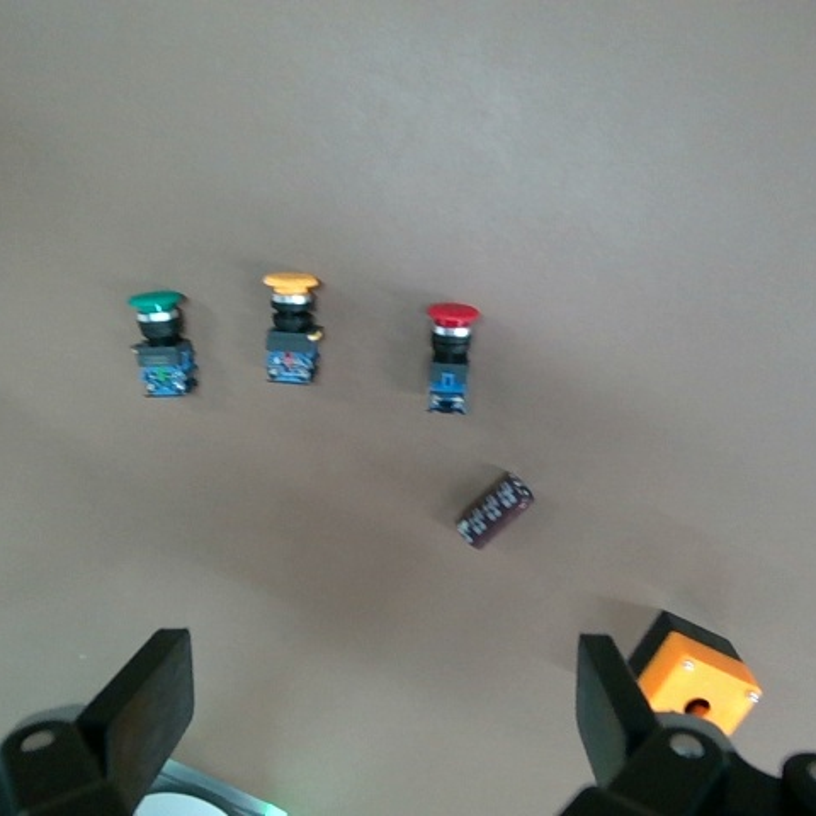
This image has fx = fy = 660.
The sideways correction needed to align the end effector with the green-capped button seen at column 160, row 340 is 19 cm to the left.
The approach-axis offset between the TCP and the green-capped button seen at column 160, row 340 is 35 cm.
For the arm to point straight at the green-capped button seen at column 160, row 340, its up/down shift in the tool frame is 7 cm up.
